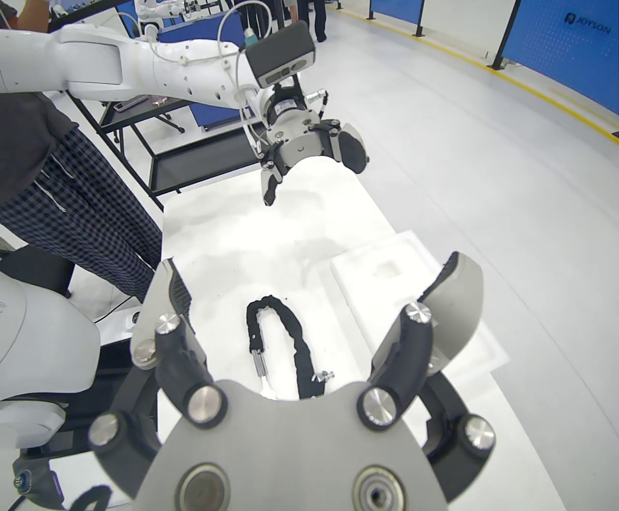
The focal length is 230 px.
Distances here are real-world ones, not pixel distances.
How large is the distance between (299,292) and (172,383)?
45.8 centimetres

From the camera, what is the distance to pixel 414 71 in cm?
234.6

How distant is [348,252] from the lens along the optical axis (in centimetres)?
51.2

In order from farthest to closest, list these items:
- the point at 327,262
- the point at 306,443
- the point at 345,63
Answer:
the point at 345,63
the point at 327,262
the point at 306,443

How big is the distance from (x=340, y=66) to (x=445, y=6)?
1411 mm

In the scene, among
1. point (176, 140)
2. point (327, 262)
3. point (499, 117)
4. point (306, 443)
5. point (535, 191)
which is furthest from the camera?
point (176, 140)

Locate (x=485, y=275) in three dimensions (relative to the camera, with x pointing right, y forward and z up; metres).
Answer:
(0.903, 1.081, -0.137)

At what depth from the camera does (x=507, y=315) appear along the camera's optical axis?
0.970 meters

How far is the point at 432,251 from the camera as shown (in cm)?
118.3

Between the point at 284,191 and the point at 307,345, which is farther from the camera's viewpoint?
the point at 284,191

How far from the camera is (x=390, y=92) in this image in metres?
2.144

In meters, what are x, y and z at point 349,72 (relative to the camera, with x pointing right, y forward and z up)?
(0.552, 2.488, 1.944)

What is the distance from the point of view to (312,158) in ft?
2.552

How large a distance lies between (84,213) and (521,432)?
1.191 metres

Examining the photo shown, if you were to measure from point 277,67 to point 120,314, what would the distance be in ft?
3.272

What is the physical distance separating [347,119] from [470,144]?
0.969 meters

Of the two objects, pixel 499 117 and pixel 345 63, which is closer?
pixel 499 117

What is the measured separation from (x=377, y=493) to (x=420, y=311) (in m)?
0.052

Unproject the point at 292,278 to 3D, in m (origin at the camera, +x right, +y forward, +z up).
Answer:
(-0.018, 0.540, -0.073)

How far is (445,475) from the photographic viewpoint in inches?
2.15

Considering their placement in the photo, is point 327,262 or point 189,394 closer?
point 189,394

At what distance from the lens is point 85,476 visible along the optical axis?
1.829ft

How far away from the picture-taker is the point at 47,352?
351mm
